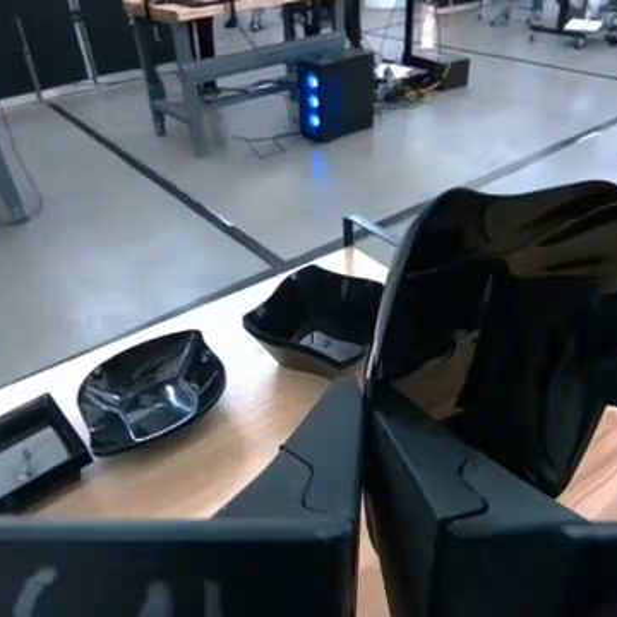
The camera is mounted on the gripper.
Query: Could a parallel gripper set to 4 centimeters close around the glossy black dish at column 155, row 386?
Result: No
